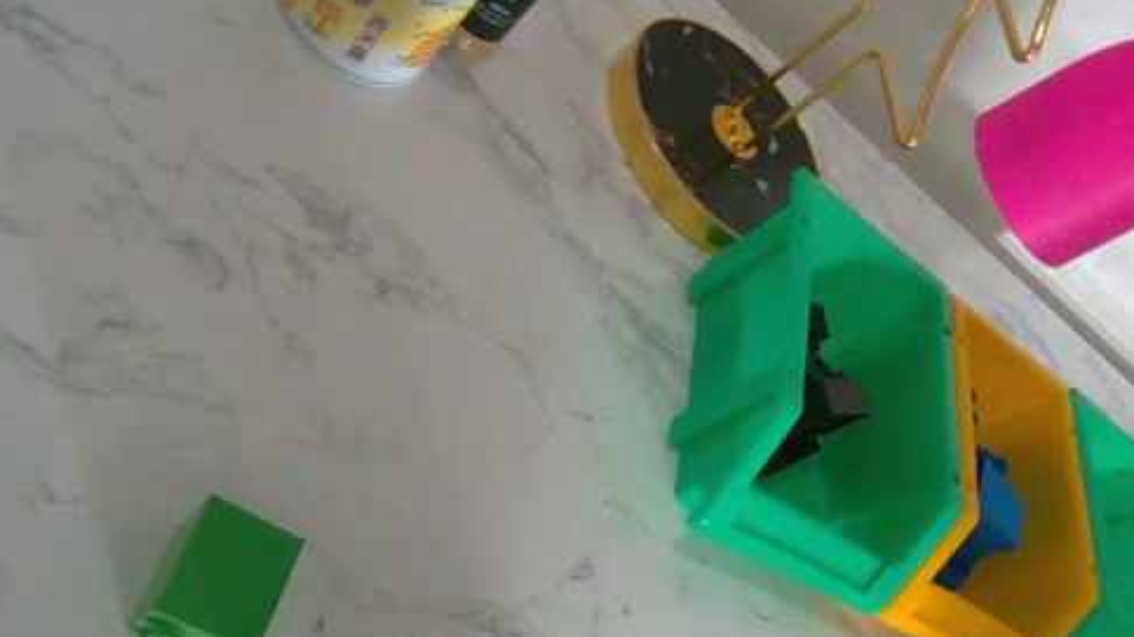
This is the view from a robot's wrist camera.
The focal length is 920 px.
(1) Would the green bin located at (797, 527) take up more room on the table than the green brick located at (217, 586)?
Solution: yes
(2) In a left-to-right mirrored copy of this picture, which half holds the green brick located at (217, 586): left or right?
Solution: right
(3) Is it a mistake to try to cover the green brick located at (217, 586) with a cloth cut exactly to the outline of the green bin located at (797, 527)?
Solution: no
